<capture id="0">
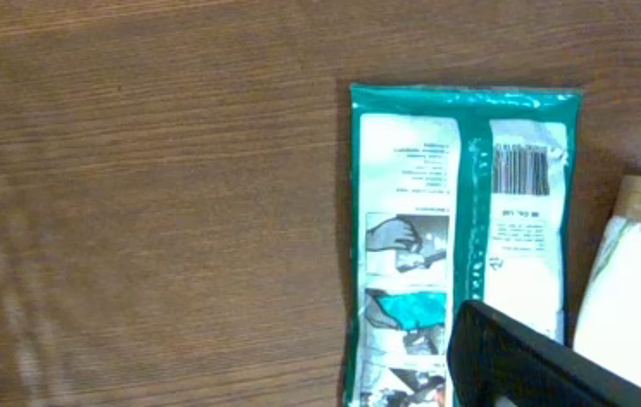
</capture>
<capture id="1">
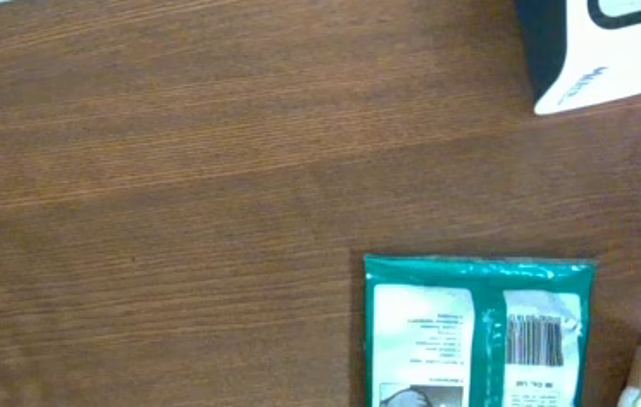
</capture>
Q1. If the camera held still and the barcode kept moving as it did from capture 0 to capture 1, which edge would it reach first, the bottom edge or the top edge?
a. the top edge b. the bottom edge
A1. b

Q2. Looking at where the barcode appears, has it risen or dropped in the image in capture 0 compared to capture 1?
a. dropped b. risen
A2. b

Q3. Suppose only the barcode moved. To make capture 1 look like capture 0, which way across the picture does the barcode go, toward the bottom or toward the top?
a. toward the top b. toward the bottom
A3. a

